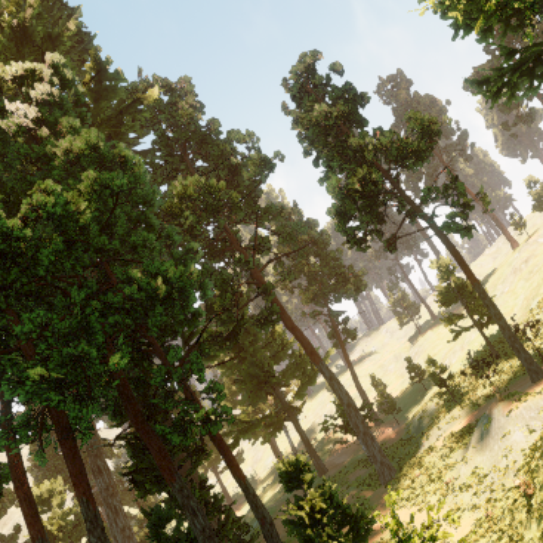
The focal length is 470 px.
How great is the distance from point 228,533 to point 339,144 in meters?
23.3

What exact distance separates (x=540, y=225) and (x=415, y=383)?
30423mm

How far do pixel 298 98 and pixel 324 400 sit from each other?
56043 mm

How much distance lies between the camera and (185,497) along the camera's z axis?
784 inches

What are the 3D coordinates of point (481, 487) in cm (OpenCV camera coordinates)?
(910, 931, 1928)

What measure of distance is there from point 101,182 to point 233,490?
59.8 metres

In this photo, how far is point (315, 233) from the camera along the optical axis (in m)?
47.9

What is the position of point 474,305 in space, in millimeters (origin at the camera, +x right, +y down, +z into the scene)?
(15326, 2574, 33598)

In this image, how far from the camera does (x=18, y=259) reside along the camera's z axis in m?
22.2

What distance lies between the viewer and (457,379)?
35.0 m

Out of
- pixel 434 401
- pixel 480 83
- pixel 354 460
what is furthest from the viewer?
pixel 354 460

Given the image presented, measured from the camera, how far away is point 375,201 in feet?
89.1

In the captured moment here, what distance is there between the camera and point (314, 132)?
28863 millimetres

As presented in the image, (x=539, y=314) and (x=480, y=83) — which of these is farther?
(x=539, y=314)

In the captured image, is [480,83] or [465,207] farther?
[465,207]

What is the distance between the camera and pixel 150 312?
69.5ft

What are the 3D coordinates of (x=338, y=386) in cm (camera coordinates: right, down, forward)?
(474, 787, 3199)

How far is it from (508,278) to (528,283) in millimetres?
5725

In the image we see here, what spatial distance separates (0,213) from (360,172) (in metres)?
15.8

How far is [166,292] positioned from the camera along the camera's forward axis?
2044 cm

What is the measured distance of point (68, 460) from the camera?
805 inches

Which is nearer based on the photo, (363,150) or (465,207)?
(465,207)

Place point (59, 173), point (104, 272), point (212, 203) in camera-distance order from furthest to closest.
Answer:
point (212, 203)
point (104, 272)
point (59, 173)
